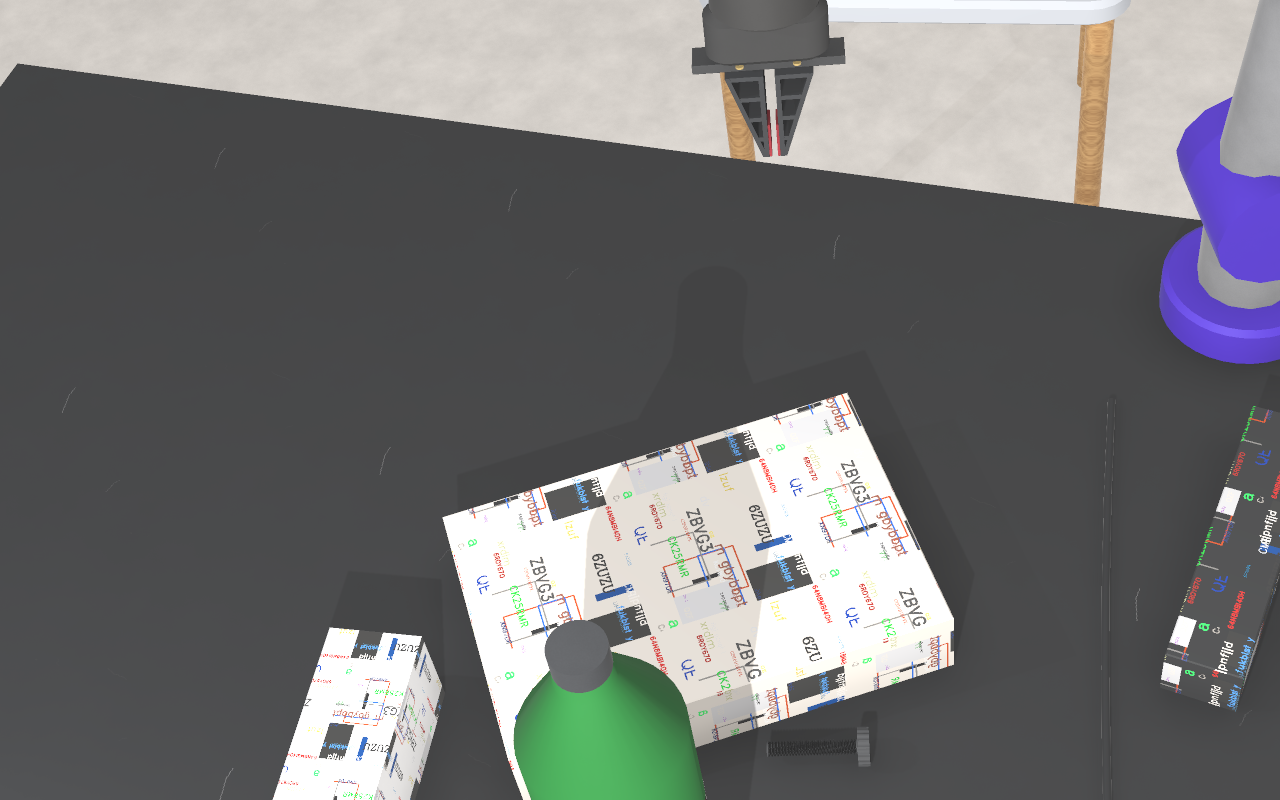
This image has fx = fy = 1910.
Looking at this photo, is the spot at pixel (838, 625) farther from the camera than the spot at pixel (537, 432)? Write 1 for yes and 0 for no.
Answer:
0
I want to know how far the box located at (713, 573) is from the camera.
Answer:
1.20 metres
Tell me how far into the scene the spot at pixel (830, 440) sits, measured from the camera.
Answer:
1.26 metres
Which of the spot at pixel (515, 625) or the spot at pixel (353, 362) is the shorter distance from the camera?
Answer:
The spot at pixel (515, 625)
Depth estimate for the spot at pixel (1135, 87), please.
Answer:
2.45 metres
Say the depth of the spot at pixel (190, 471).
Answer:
1.39 metres
